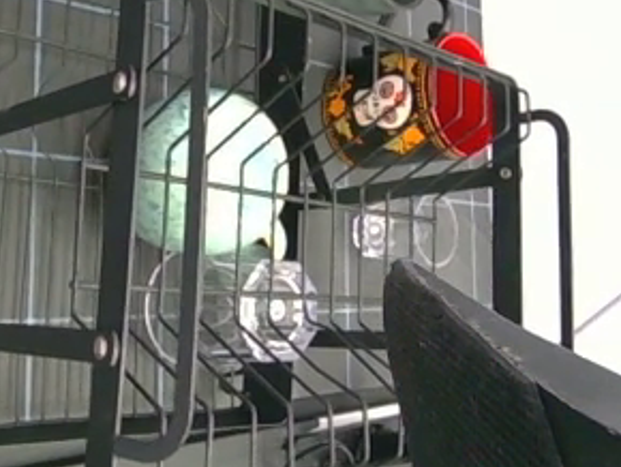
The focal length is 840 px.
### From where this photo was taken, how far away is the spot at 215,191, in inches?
19.8 inches

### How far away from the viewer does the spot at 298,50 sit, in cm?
63.0 centimeters

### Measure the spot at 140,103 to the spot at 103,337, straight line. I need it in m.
0.084 meters

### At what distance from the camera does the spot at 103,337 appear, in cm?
28.9 centimeters

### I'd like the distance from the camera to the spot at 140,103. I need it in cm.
29.6 centimeters

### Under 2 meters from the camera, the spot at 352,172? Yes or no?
yes

